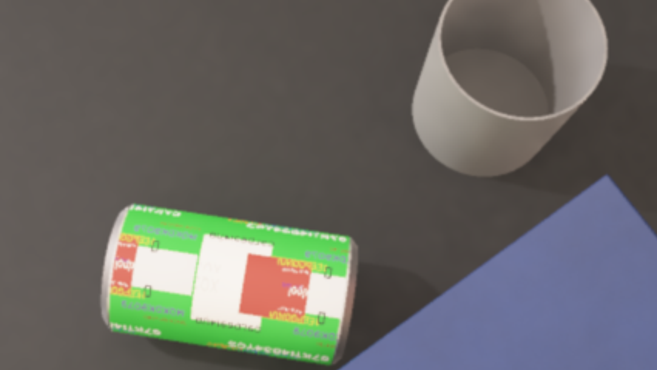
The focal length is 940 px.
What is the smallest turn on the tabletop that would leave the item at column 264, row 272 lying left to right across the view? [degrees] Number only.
8

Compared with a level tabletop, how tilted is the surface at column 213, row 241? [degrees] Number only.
25

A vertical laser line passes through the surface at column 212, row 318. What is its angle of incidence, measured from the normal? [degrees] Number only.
45

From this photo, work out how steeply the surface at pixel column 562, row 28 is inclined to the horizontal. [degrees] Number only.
89

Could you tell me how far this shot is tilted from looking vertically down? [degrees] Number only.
19

